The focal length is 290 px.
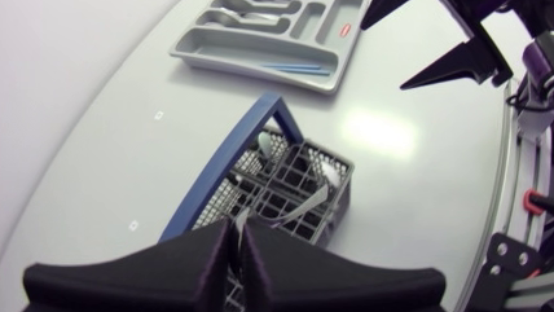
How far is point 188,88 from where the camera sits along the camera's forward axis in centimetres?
57.8

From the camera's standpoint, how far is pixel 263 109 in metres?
0.239

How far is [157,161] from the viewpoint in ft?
1.677

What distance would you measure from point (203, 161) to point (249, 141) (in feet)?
0.911

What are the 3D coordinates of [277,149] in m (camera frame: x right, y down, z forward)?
(0.001, -0.007, 0.332)

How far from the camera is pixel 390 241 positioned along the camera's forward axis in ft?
1.183

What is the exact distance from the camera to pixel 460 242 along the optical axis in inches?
13.07

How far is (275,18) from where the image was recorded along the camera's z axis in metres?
0.607

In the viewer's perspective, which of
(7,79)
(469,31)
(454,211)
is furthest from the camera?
(7,79)

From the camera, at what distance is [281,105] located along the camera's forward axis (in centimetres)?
25.3

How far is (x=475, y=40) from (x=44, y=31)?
30.57 inches

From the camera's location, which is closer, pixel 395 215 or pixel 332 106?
pixel 395 215

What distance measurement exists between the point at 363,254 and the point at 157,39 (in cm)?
71.0

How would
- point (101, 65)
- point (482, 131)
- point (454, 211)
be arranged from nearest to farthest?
point (454, 211) < point (482, 131) < point (101, 65)

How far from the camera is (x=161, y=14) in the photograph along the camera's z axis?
75.9 centimetres

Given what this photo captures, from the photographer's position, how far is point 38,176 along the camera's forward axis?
1.909ft

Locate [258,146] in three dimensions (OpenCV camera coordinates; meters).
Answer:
(-0.021, -0.010, 0.332)

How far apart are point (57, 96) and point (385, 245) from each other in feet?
2.512

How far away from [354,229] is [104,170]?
49.3 cm

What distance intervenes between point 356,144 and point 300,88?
14.6 centimetres

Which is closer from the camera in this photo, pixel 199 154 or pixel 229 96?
pixel 199 154

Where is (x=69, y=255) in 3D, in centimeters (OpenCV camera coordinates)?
(-41.1, 20.9, 46.0)

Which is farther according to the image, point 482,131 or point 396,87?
point 396,87
